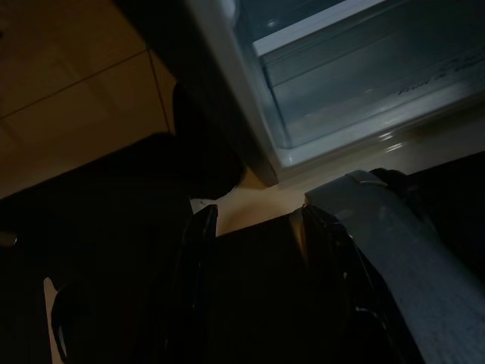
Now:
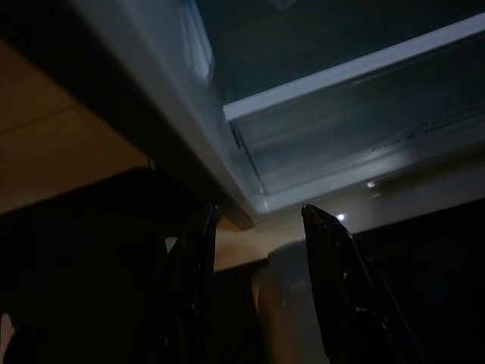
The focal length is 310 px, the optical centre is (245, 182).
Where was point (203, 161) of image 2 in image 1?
[236, 99]
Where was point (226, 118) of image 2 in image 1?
[257, 54]
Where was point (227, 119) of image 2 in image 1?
[259, 55]
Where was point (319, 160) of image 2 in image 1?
[344, 108]
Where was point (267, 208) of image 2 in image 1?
[291, 161]
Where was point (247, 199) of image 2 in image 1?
[273, 150]
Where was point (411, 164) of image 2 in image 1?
[440, 107]
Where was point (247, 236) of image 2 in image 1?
[271, 193]
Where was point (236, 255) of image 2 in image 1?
[261, 212]
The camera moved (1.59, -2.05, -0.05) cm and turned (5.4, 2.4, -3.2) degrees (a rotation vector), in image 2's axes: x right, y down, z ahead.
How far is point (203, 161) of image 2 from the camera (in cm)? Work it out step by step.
Match in image 1: (236, 99)
Lens distortion: small
With the camera's turn undone = (236, 99) rotated by (-5.4, -2.4, 3.2) degrees = (227, 129)
Shift in y = 129 − 161 = -32 px
Pixels from centre = 129 − 182 = -53 px
Depth = (focal length × move down − pixels from centre × move ahead) / shift = (310 × (-2.05) − (-53) × (-0.05)) / (-32) = (-635.5 − 2.65) / (-32) = -638.15 / (-32) = 19.9 cm
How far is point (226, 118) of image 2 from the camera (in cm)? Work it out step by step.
Match in image 1: (257, 54)
Lens distortion: small
With the camera's turn undone = (257, 54) rotated by (-5.4, -2.4, 3.2) degrees = (250, 88)
Shift in y = 88 − 118 = -30 px
Pixels from centre = 88 − 182 = -94 px
Depth = (focal length × move down − pixels from centre × move ahead) / shift = (310 × (-2.05) − (-94) × (-0.05)) / (-30) = (-635.5 − 4.7) / (-30) = -640.2 / (-30) = 21.3 cm
